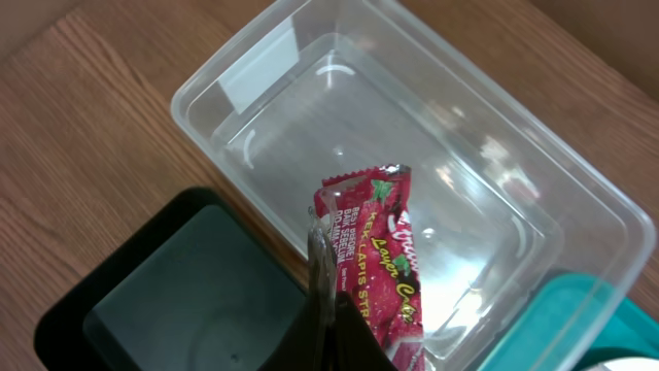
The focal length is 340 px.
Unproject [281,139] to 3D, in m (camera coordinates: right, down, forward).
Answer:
(-0.050, -0.048, 0.342)

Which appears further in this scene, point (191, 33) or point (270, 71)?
point (191, 33)

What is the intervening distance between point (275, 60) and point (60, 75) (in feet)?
0.804

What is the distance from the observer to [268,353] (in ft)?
0.989

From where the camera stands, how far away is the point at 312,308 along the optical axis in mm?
78

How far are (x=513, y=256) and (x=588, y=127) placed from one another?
0.169m

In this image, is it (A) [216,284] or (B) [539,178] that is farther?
(A) [216,284]

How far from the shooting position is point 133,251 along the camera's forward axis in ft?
1.038

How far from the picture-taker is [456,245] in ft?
1.064

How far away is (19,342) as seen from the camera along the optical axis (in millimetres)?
297

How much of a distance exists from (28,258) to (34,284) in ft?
0.087

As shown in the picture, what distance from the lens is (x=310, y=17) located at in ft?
0.967

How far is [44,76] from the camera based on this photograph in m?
0.352

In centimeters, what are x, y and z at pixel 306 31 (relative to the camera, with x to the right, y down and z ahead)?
(-2.2, -14.4, 30.9)

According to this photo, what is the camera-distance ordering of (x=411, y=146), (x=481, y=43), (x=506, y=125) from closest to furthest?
(x=506, y=125) < (x=411, y=146) < (x=481, y=43)

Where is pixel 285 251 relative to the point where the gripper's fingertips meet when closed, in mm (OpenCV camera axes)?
(-42, 28, 224)

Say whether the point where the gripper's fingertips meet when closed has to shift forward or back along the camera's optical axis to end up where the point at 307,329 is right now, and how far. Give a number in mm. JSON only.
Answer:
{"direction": "back", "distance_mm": 27}

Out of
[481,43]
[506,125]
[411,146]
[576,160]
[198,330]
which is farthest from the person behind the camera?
[481,43]

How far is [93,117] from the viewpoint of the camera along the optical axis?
34.3cm

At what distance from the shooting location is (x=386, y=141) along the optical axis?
34.5 cm

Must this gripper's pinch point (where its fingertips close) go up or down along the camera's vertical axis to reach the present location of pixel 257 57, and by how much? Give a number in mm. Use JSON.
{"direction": "up", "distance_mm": 141}

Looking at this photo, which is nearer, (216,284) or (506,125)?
(506,125)

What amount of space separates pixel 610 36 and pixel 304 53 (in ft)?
1.070

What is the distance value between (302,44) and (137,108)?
0.184 metres

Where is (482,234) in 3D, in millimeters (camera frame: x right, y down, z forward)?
(149, 47, 327)

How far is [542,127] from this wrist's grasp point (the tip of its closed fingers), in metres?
0.225

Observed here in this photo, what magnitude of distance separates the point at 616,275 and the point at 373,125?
9.06 inches
